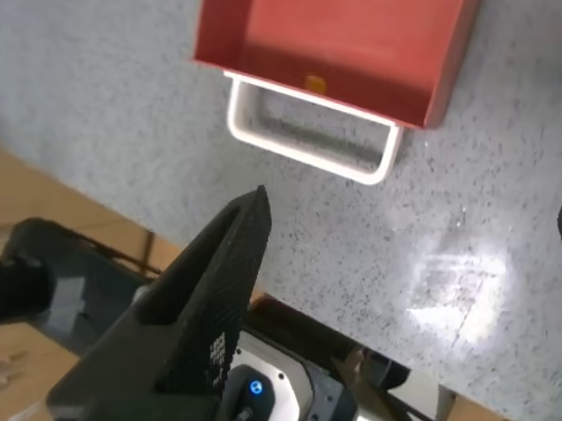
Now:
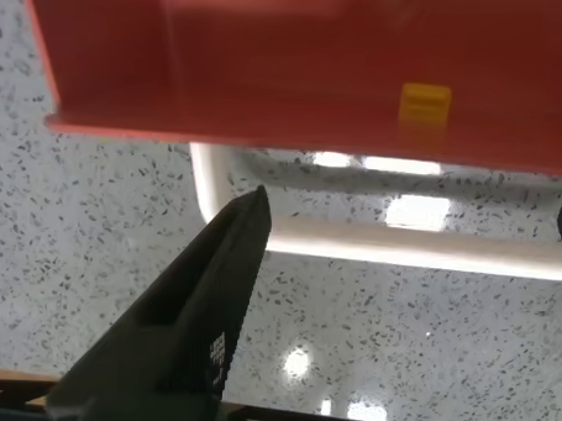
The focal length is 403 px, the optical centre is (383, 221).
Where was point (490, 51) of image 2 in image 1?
[366, 81]
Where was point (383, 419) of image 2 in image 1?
[291, 301]
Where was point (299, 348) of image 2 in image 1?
hidden
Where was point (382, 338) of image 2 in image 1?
[300, 235]
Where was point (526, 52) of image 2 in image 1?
[381, 84]
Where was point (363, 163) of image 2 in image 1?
[308, 126]
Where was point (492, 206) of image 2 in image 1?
[363, 161]
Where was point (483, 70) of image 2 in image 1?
[363, 90]
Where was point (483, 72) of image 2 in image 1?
[363, 90]
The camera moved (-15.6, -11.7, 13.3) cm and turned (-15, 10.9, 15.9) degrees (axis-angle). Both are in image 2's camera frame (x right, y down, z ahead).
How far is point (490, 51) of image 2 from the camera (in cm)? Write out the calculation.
In image 1: (366, 81)
Lens distortion: small
Without the rotation = (366, 81) rotated by (15, -10.9, -15.9) degrees = (218, -36)
Parallax in x = 218 − 490 = -272 px
Pixels from centre = 218 − 383 = -165 px
Depth = (focal length × move right − pixels from centre × move ahead) / parallax = (403 × (-15.6) − (-165) × 13.3) / (-272) = (-6286.8 − (-2194.5)) / (-272) = -4092.3 / (-272) = 15.0 cm
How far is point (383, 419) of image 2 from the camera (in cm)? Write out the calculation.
In image 1: (291, 301)
Lens distortion: small
Without the rotation = (291, 301) rotated by (15, -10.9, -15.9) degrees = (222, 231)
Parallax in y = 231 − 419 = -188 px
Pixels from centre = 231 − 221 = 10 px
Depth = (focal length × move down − pixels from centre × move ahead) / parallax = (403 × (-11.7) − 10 × 13.3) / (-188) = (-4715.1 − 133) / (-188) = -4848.1 / (-188) = 25.8 cm
